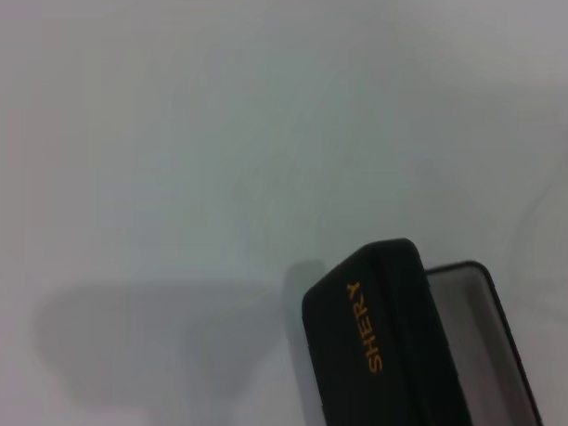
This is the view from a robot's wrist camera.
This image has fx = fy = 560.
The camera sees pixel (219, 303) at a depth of 8.5 inches.
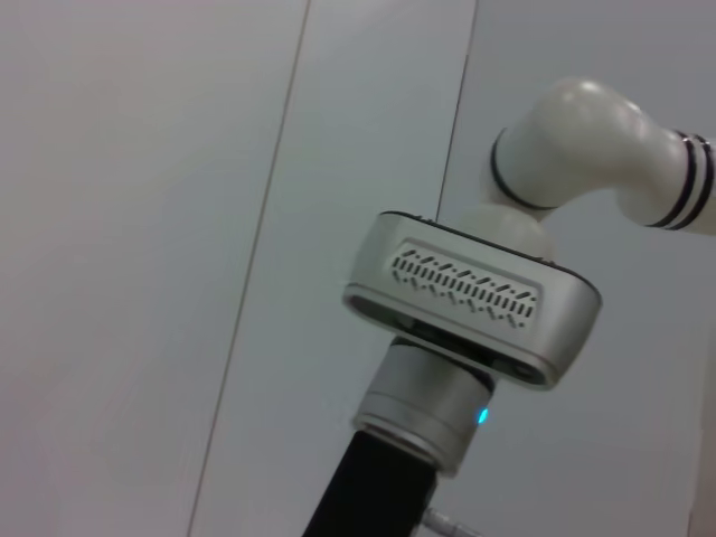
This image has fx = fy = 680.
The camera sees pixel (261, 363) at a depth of 27.8 inches.
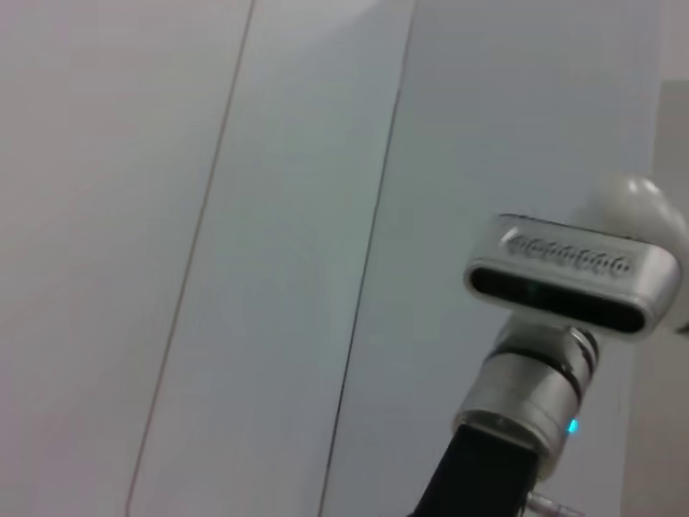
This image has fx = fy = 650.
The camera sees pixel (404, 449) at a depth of 34.0 inches.
